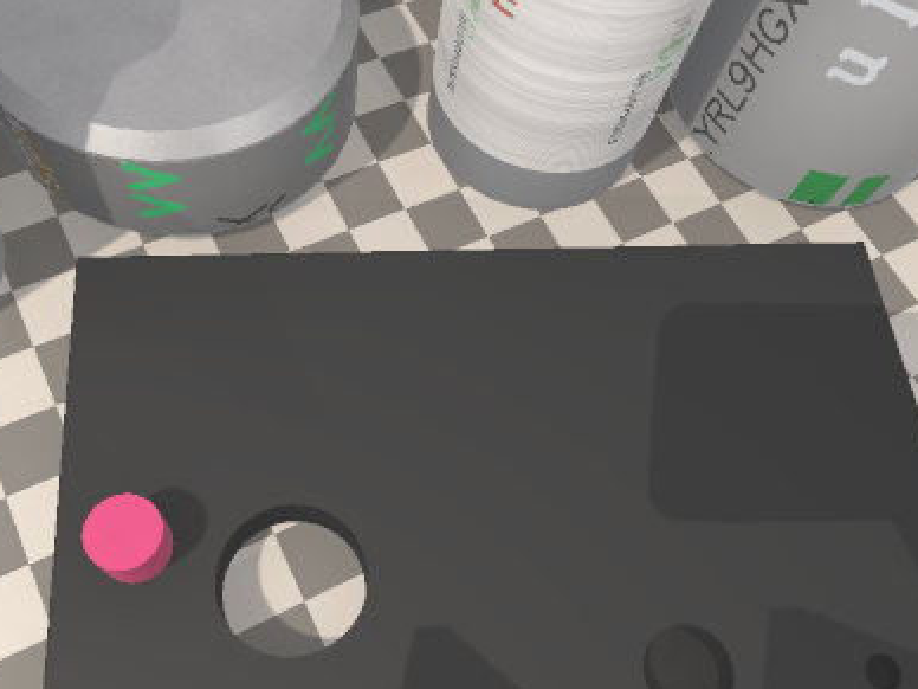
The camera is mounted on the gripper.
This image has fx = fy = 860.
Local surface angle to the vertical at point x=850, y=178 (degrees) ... 0
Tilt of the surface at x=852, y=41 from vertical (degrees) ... 0
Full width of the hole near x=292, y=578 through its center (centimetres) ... 2.8
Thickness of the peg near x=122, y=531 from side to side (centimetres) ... 1.4
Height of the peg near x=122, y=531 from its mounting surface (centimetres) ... 1.1
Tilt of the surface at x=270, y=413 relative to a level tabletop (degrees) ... 0
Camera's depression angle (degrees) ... 62
